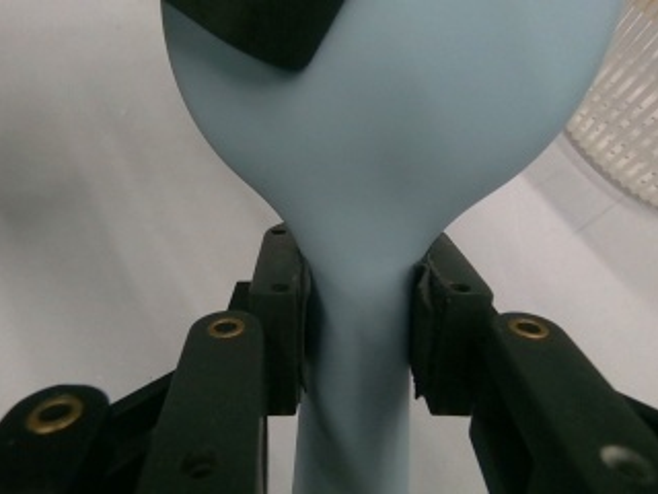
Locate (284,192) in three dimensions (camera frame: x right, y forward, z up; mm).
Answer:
(-8, 78, 9)

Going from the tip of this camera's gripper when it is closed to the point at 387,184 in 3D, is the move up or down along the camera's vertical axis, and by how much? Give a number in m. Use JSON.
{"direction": "up", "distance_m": 0.017}

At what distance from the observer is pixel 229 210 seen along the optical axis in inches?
7.82

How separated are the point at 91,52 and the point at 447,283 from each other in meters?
0.236

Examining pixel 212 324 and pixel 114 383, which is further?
pixel 114 383

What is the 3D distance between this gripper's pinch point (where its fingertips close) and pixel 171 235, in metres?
0.105

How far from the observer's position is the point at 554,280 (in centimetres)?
21.3

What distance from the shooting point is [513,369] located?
0.063 m

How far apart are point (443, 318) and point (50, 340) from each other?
149 millimetres

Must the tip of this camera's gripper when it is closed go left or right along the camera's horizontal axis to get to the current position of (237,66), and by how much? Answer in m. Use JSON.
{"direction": "left", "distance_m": 0.019}

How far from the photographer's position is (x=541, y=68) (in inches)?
2.61

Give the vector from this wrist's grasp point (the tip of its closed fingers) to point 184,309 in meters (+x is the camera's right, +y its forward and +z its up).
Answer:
(-0.062, 0.061, -0.018)

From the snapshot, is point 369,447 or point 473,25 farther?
point 369,447

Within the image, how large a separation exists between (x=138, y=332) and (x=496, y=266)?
0.158m

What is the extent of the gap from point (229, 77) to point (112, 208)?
146mm

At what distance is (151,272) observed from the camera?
7.02 inches

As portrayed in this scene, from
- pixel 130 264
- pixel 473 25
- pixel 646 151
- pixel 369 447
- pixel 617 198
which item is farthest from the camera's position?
pixel 617 198

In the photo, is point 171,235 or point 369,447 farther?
point 171,235

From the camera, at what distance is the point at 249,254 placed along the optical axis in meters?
0.191

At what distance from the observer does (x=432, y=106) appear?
0.067 m

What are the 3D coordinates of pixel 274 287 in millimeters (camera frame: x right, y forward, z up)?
(-9, 76, -7)

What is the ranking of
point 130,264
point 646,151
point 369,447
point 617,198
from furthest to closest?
point 617,198 → point 646,151 → point 130,264 → point 369,447

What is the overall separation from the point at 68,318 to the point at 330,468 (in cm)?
12.6

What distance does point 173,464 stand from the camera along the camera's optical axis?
45mm

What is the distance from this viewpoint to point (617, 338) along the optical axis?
8.00 inches

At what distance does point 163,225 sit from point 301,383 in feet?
0.429

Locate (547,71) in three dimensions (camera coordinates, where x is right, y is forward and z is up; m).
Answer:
(0.032, 0.067, 0.026)
